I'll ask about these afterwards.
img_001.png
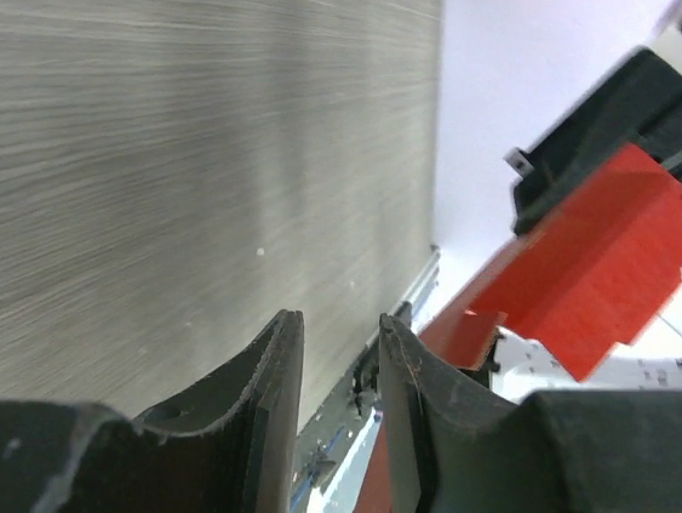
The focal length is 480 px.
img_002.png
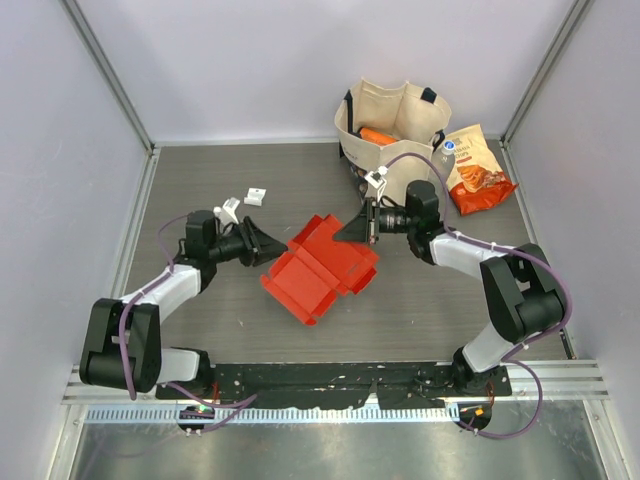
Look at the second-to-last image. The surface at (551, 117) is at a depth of 728 mm.
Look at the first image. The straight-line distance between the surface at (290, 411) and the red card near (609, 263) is 112 mm.
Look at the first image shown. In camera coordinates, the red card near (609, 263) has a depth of 150 mm.
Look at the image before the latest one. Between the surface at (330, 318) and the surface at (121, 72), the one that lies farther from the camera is the surface at (330, 318).
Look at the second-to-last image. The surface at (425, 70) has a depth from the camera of 667 mm.
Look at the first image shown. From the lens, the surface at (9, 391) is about 187 mm away.
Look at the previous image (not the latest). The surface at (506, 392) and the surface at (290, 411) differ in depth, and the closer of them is the surface at (290, 411).
